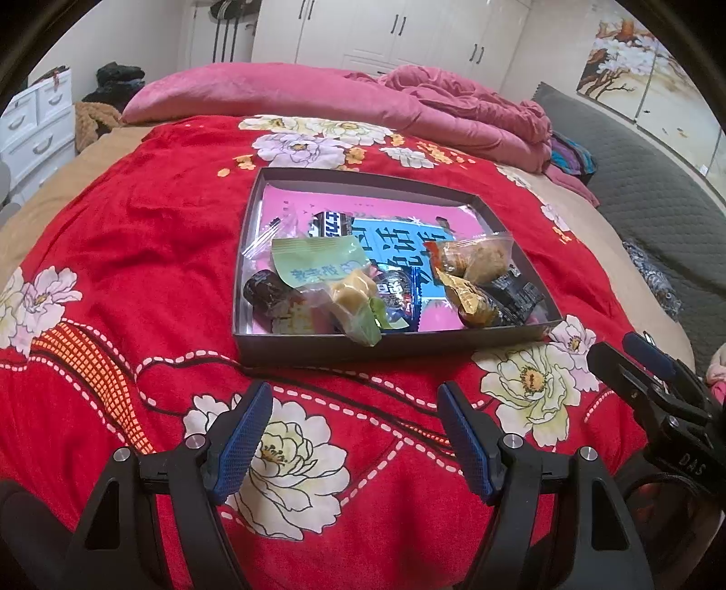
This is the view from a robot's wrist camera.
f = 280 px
For the spot at pixel <431, 438> and the spot at pixel <381, 250>, whose distance to the camera is larger? spot at pixel <381, 250>
For the spot at pixel <409, 188> and the spot at pixel <394, 531>, whose distance to the camera is larger? spot at pixel <409, 188>
For the spot at pixel <154, 169> and the spot at pixel <257, 352>, whose distance to the camera is larger? spot at pixel <154, 169>
Along the viewing direction, how far away is the spot at pixel <267, 173> in centimeters? Digits only. 28.8
What is the direct line distance between the spot at pixel <267, 173> and the spot at pixel <431, 438> in centimeters? Digits only. 31.4
Let me check the distance from the spot at pixel <257, 352> to the spot at pixel <409, 188>. Answer in centimeters. Digits only. 29.1
